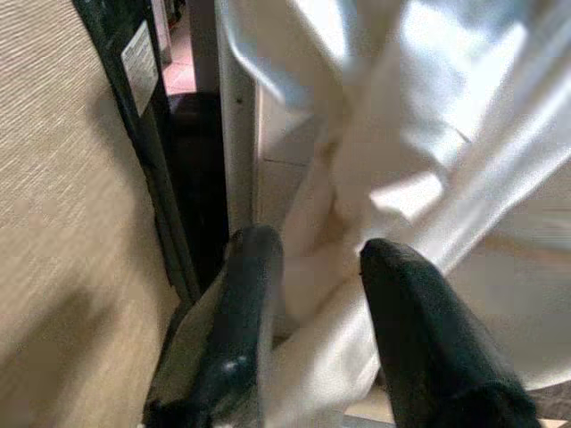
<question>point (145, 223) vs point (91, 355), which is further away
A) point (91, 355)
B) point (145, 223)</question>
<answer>B</answer>
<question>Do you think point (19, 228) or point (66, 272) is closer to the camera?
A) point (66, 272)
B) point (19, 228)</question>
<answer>B</answer>
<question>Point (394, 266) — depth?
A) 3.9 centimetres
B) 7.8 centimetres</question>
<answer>B</answer>
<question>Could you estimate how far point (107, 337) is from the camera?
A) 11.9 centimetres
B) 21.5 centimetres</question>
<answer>B</answer>
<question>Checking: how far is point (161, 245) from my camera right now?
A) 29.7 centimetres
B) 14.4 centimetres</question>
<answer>A</answer>
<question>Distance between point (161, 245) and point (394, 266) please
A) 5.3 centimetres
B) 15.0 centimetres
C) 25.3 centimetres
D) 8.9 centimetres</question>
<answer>C</answer>
